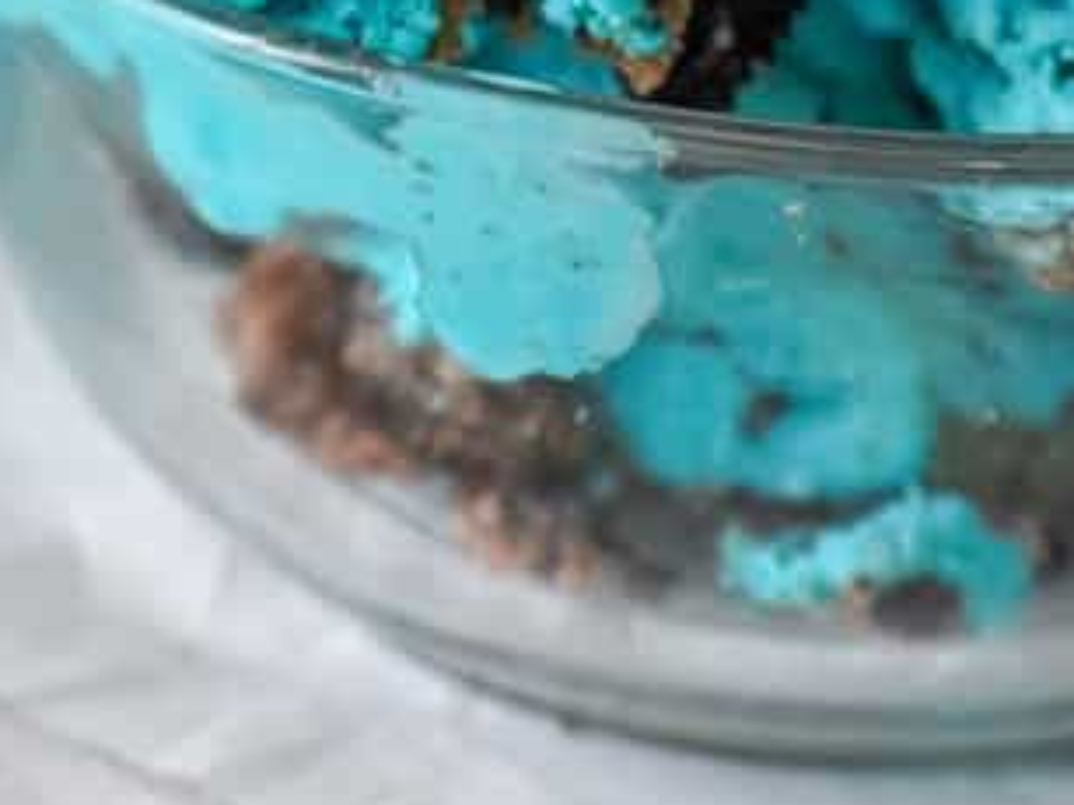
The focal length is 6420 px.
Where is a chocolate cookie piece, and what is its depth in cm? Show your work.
Location: (414, 407)
Opposite edges: (229, 292), (592, 526)
Apparent size = sqrt((592 - 229)^2 + (526 - 292)^2) = 432 px
Physical size ≈ 2.5 cm
Depth = focal length * physical size / apparent size = 6420 * 2.5 / 432 = 37.2 cm
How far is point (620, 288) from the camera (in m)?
0.355
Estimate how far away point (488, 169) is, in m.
0.351
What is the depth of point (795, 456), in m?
0.368
